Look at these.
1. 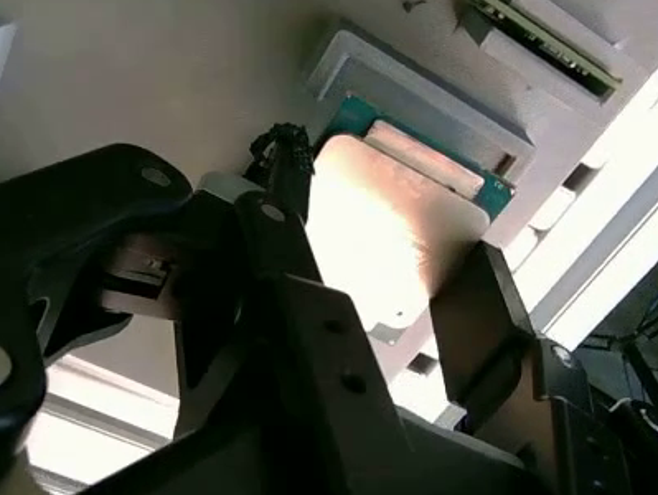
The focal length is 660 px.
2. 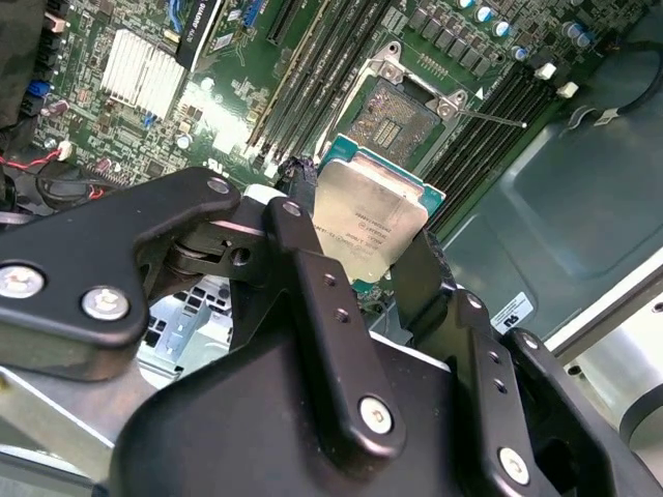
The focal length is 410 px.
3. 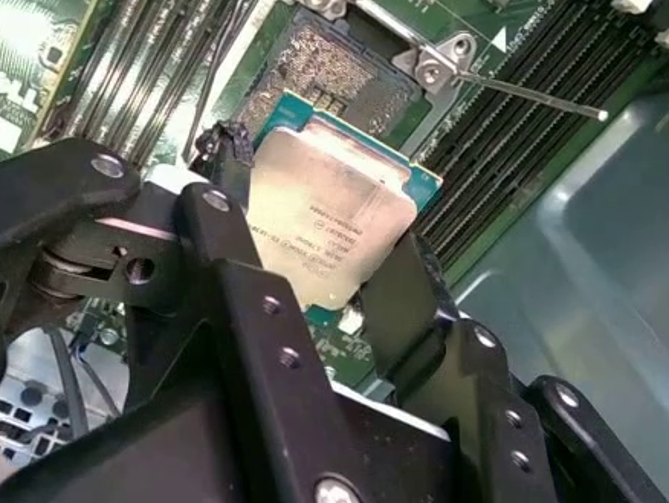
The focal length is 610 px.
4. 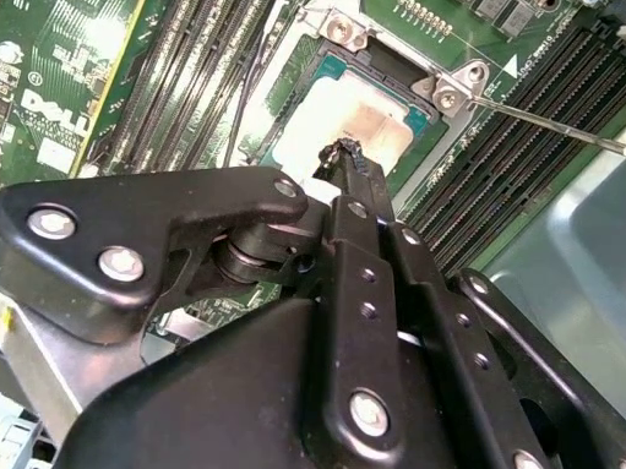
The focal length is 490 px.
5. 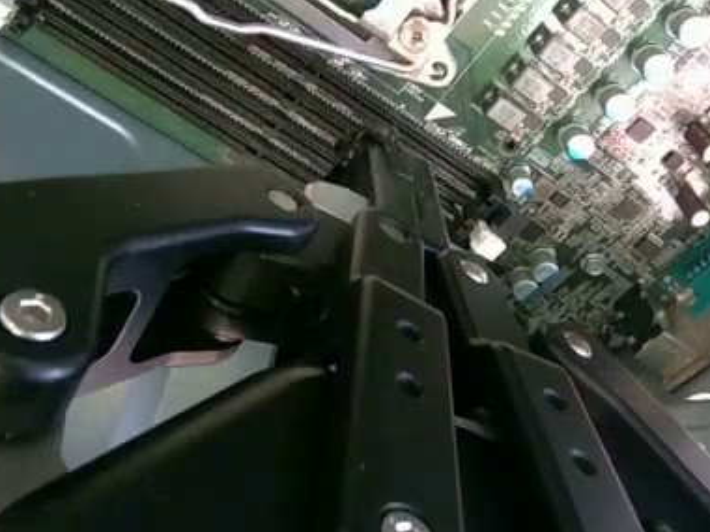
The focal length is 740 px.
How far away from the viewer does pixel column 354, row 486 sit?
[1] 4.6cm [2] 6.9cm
[2]
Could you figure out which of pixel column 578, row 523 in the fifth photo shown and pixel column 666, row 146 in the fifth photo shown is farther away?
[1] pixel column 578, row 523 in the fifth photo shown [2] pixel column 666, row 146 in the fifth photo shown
[2]
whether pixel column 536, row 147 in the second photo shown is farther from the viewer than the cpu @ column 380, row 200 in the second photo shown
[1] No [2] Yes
[2]
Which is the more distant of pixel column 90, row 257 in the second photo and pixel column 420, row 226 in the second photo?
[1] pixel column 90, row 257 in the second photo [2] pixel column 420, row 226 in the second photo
[2]
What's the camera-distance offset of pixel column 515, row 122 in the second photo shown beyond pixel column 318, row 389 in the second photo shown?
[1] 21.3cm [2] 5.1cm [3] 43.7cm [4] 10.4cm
[1]
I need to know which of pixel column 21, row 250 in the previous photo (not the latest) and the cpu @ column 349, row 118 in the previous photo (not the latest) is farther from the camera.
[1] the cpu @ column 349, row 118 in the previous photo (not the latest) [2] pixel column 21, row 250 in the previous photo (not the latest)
[1]
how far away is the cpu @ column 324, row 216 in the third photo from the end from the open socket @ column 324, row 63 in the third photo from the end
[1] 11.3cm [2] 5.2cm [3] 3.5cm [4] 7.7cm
[4]
